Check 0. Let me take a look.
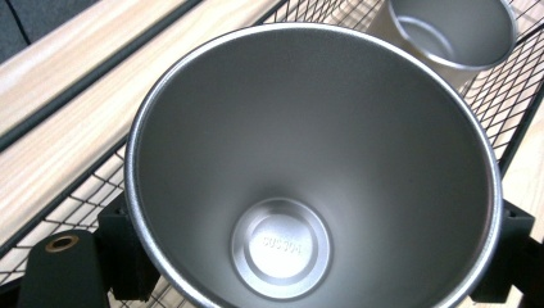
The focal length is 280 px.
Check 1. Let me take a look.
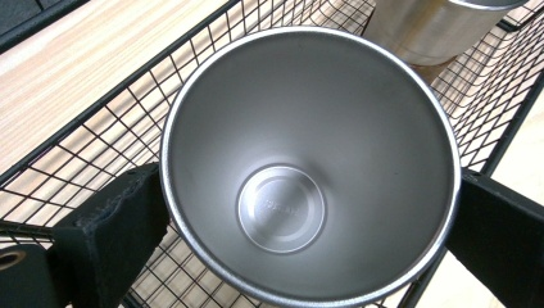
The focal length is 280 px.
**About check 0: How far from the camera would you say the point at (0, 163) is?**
~0.189 m

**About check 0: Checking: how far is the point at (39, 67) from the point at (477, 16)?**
~0.315 m

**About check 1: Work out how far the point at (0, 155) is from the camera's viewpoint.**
~0.189 m

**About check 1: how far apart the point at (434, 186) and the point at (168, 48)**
~0.129 m

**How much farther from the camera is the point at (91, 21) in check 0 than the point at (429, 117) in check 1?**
0.153 m

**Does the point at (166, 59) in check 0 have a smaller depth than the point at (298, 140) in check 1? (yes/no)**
no

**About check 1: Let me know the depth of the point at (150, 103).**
~0.209 m

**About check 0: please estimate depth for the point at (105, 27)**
~0.233 m

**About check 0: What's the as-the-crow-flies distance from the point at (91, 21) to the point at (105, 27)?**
~0.014 m

